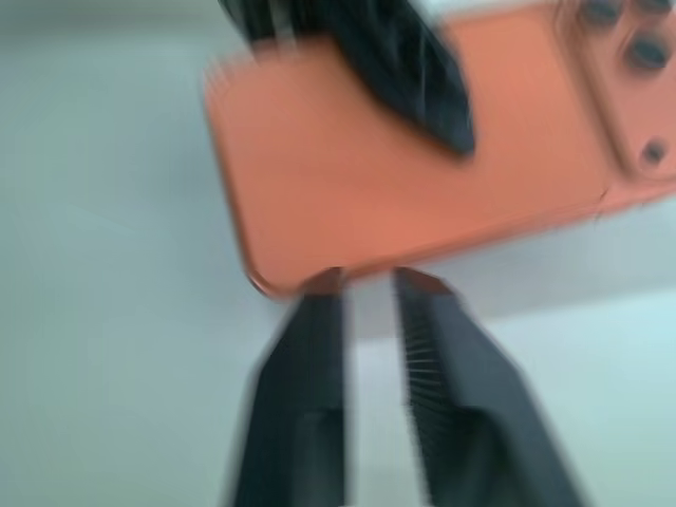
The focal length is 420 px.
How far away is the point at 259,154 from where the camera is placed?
0.400 ft

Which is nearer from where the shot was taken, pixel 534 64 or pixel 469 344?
pixel 469 344

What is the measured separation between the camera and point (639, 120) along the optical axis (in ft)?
0.403

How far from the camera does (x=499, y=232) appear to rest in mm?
121

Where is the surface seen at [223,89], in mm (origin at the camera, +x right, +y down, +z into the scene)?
(-33, -49, 125)

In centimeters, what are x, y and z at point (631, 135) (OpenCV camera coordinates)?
(8.8, -3.5, 12.2)

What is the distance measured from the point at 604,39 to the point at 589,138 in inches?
1.23

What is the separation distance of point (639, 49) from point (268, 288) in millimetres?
132

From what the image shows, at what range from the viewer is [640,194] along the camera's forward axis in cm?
12.3

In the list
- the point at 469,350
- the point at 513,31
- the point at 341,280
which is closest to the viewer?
the point at 469,350

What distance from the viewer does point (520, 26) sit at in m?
0.131

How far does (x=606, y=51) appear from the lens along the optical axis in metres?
0.126

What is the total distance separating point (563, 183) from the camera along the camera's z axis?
123mm

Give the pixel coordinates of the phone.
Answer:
(424, 180)

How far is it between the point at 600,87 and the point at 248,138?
0.107 metres

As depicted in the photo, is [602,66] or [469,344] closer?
[469,344]

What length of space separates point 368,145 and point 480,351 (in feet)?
0.245

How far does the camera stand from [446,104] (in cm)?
11.8
